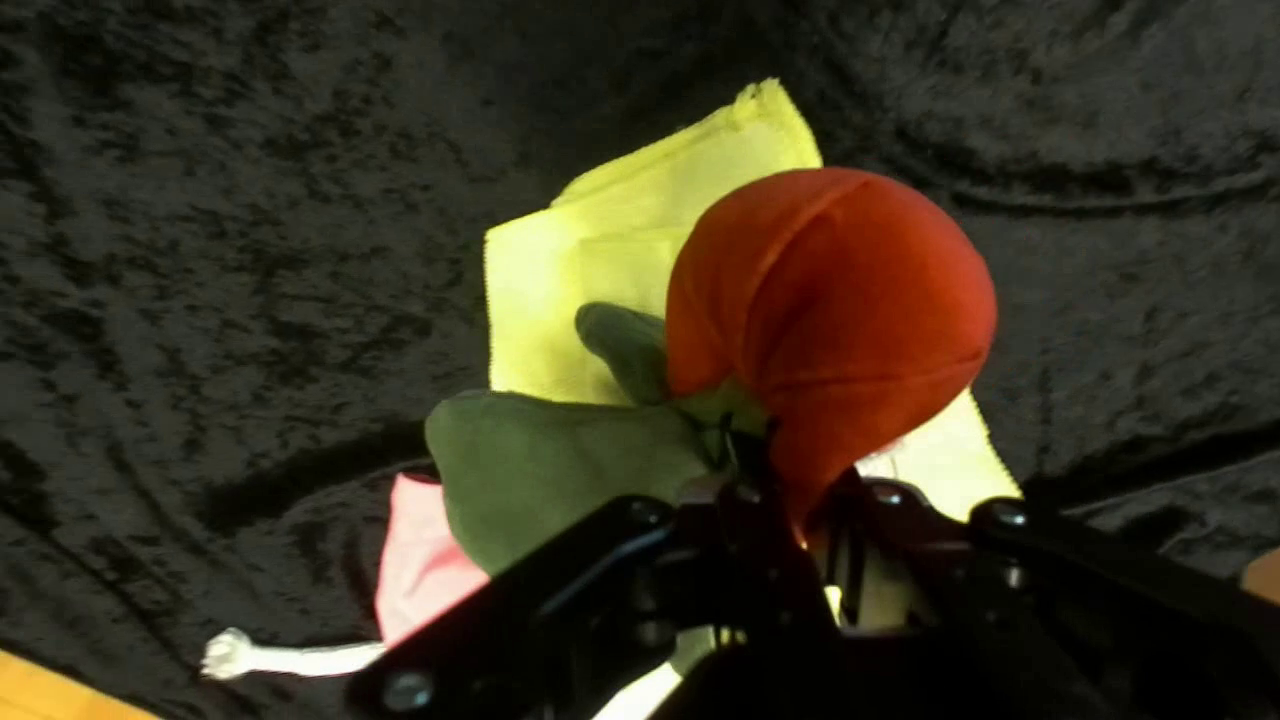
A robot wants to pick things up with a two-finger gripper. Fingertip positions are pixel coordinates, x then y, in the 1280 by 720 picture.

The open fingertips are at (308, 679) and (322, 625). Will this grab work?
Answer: Yes

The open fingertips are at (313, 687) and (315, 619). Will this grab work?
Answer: Yes

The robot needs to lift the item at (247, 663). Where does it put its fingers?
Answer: [[283, 675], [289, 631]]

